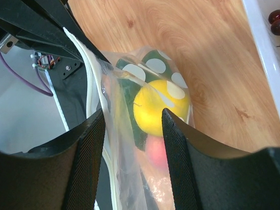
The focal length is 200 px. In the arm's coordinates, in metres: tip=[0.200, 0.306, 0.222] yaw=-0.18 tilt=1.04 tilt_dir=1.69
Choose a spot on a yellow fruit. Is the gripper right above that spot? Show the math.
Yellow fruit: at (157, 107)
Spot straight below the gripper: (190, 110)
Gap right in the image ≈ -0.012 m
Gap up in the image ≈ 0.005 m
Image right, in the arm's axes = (cos(yaw), sin(yaw)) = (cos(-0.18), sin(-0.18)) = (0.984, -0.179)
Image up, in the arm's axes = (-sin(yaw), cos(yaw)) = (0.179, 0.984)
Move = gap right × image right + gap up × image up = -0.012 × (0.984, -0.179) + 0.005 × (0.179, 0.984) = (-0.011, 0.007) m
Target = tip + move = (0.200, 0.306) + (-0.011, 0.007) = (0.189, 0.313) m
Length of the move = √((-0.011)² + 0.007²) = 0.013 m
Lined up (within 0.02 m)? 0.013 < 0.02, so yes
